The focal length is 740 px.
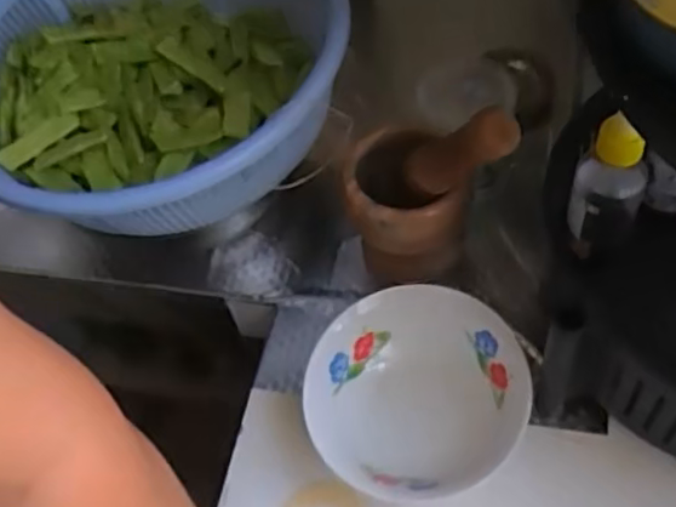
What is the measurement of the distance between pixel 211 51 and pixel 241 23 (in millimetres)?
44

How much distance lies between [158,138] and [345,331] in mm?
202

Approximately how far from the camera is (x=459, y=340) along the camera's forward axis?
553mm

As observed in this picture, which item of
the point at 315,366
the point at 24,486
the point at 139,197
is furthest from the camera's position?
the point at 315,366

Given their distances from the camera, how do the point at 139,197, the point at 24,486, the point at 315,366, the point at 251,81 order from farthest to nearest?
the point at 251,81 → the point at 315,366 → the point at 139,197 → the point at 24,486

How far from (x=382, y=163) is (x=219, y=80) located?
142 mm

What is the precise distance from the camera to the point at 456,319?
21.71 inches

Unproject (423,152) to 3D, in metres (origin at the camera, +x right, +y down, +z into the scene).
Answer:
(0.062, -0.073, 0.521)

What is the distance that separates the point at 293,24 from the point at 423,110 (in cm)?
13.6

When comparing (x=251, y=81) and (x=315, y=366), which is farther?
(x=251, y=81)

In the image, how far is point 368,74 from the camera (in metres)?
0.732

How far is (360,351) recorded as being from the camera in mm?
567

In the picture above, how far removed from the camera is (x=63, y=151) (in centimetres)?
57.3

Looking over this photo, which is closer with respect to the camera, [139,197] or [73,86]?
[139,197]

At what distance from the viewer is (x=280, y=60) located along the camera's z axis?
615mm

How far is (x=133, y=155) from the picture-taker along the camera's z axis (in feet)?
1.881

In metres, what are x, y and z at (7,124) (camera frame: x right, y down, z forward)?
(-0.244, -0.097, 0.568)

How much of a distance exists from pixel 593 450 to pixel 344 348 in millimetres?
195

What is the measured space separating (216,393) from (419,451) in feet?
1.670

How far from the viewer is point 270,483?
0.549 metres

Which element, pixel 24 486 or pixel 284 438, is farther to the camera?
pixel 284 438

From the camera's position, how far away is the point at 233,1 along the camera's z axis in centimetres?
64.4

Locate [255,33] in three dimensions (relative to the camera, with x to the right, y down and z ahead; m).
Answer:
(-0.071, -0.191, 0.637)
